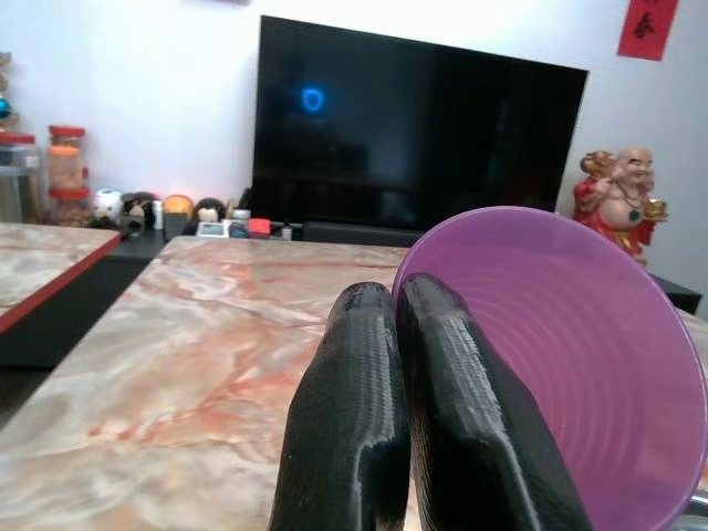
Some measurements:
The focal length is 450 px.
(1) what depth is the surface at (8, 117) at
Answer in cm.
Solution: Roughly 140 cm
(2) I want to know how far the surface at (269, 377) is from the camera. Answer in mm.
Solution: Roughly 423 mm
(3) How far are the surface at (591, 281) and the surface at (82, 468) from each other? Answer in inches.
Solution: Roughly 13 in
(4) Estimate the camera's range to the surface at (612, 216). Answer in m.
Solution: Roughly 1.56 m
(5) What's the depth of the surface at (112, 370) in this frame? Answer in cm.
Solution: Roughly 41 cm
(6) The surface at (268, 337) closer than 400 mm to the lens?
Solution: No
